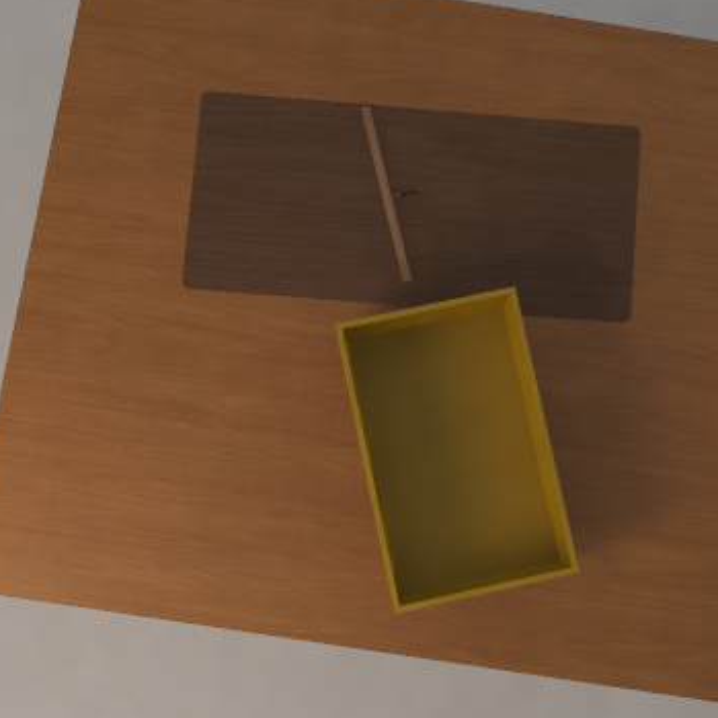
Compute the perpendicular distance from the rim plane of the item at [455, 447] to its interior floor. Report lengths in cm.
8.8
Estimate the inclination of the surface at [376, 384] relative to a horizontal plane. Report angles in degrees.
0
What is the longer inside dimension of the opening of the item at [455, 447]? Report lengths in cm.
28.6
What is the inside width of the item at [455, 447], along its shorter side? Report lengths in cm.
17.8
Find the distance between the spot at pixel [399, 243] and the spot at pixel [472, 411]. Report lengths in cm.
20.7
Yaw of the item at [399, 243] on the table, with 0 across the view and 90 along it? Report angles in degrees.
77
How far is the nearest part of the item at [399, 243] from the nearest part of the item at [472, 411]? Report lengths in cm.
4.5
